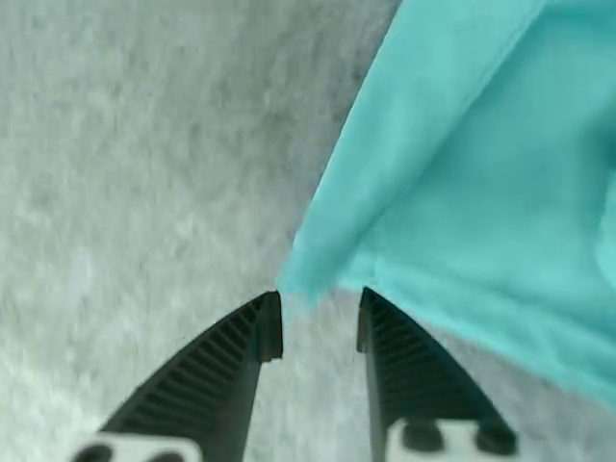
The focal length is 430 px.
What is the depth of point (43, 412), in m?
0.238
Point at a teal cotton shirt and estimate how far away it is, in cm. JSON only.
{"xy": [460, 199], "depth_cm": 14.9}
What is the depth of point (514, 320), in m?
0.154
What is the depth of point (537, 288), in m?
0.149
